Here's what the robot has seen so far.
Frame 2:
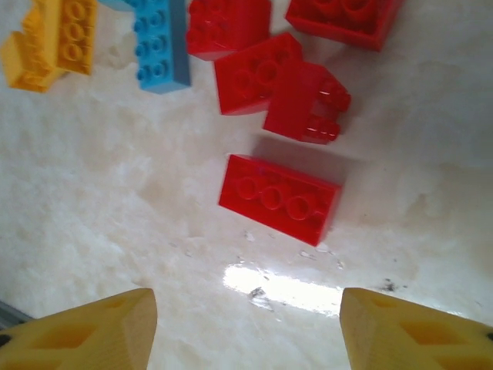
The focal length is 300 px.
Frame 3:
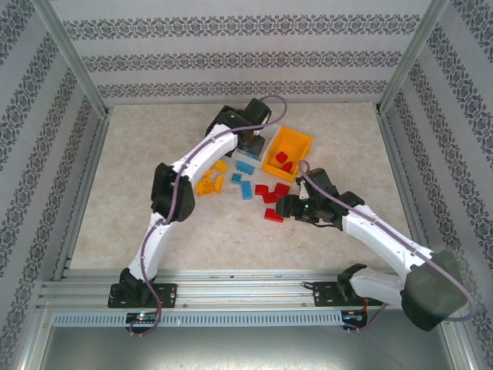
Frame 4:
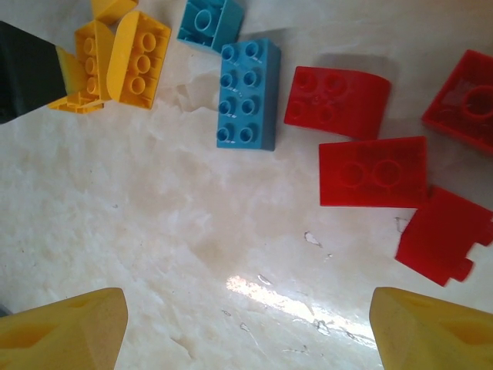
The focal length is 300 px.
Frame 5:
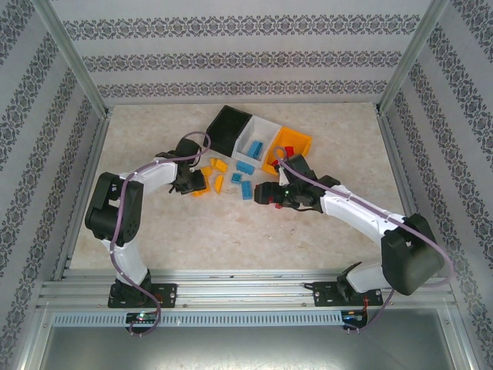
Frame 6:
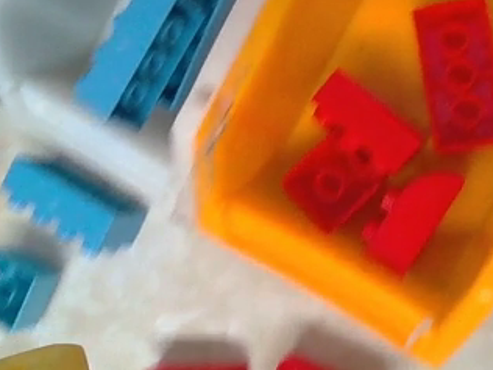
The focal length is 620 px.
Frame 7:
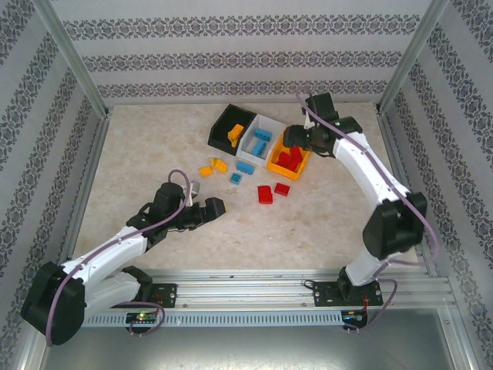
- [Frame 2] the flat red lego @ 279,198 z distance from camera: 6 inches
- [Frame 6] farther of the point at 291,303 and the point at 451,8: The point at 291,303
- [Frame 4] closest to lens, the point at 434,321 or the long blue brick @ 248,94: The point at 434,321
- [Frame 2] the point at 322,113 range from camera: 6 inches
